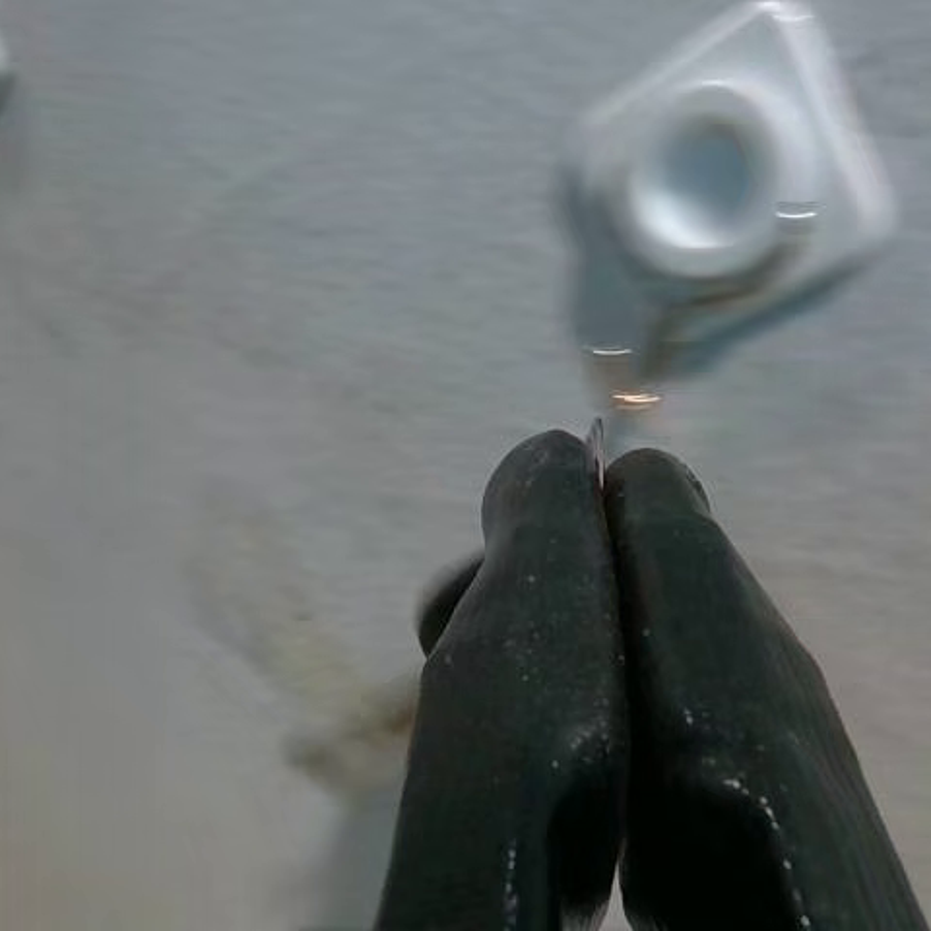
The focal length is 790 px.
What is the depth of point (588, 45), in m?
0.131
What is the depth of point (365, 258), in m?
0.170
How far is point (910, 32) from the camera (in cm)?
11.0
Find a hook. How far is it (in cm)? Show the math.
Location: (732, 165)
Opposite edges: (575, 273), (856, 104)
Span in the image = sqrt((856 - 575)^2 + (273 - 104)^2) = 328 px
Real span ≈ 5.2 cm
Depth = focal length * real span / span in the image = 790 * 5.2 / 328 = 12.5 cm
